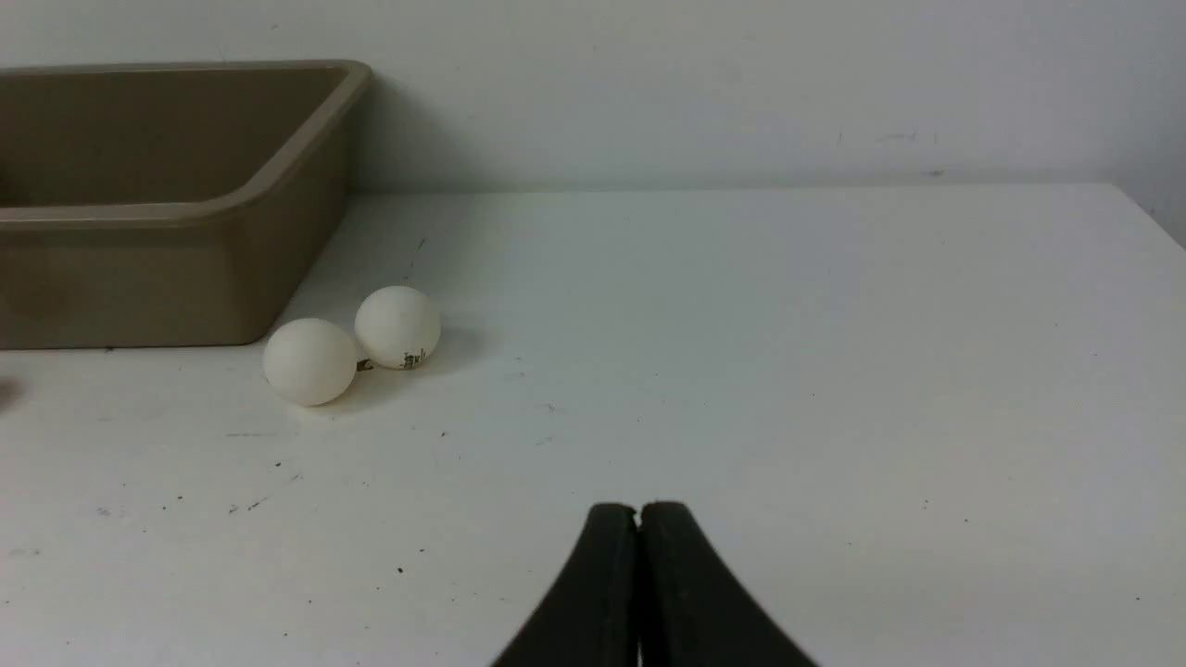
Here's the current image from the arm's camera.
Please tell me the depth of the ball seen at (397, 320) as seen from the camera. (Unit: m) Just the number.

0.398

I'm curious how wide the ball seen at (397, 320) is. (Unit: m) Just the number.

0.040

